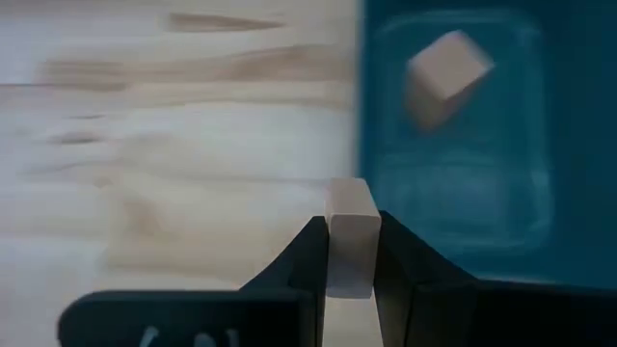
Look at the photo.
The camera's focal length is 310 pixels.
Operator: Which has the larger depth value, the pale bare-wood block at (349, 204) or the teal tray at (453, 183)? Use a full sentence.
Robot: Of the pair the pale bare-wood block at (349, 204) and the teal tray at (453, 183), the one farther out is the teal tray.
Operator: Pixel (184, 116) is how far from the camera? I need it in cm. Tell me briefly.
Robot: The range from the camera to pixel (184, 116) is 26.1 centimeters.
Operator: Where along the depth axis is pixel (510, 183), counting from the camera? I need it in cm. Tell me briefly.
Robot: The camera sees pixel (510, 183) at a depth of 20.9 centimeters.
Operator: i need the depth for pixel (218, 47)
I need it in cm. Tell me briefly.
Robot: Pixel (218, 47) appears at a camera distance of 26.9 centimeters.
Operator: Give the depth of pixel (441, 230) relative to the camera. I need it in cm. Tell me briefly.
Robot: From the lens, pixel (441, 230) is about 21.1 centimeters away.
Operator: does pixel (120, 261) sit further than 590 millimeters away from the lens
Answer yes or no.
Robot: No.
